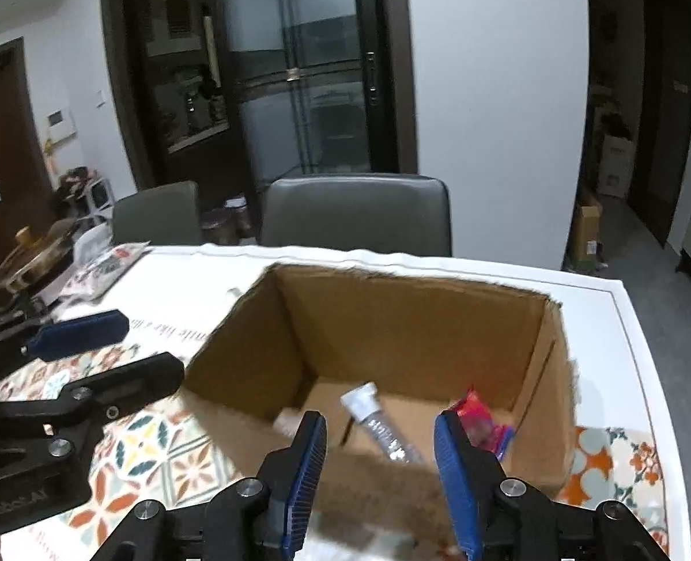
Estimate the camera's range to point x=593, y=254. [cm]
~120.4 centimeters

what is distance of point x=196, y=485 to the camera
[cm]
~29.2 centimeters

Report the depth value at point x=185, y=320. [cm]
~53.3 centimeters

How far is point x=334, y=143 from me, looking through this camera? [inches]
~56.8 inches

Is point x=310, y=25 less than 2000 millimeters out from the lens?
Yes

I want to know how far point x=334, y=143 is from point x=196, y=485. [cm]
~139.7 centimeters

